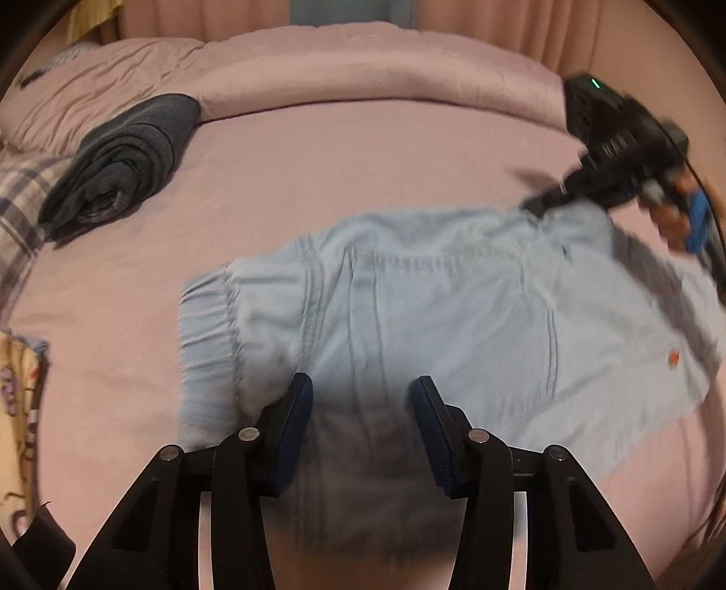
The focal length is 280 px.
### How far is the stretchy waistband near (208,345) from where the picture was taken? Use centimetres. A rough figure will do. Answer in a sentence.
The stretchy waistband near (208,345) sits about 13 centimetres away.

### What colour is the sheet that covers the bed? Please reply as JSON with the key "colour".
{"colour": "pink"}

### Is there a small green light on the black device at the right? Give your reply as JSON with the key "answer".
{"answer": "yes"}

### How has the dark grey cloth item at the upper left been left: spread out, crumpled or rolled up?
It is rolled up.

